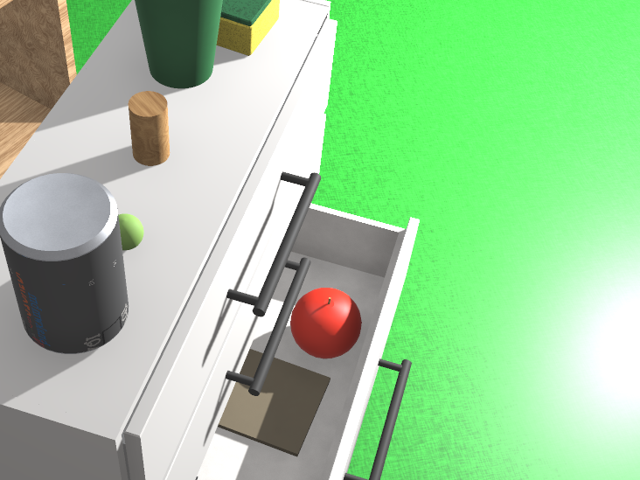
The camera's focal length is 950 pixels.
The image puts the cylinder located at (149,128) at a depth of 0.748m.
The tile located at (275,405) sits 1.059m from the camera.
A string stretched from the spot at pixel (553,328) to the ball located at (130,231) would measure 0.658m.
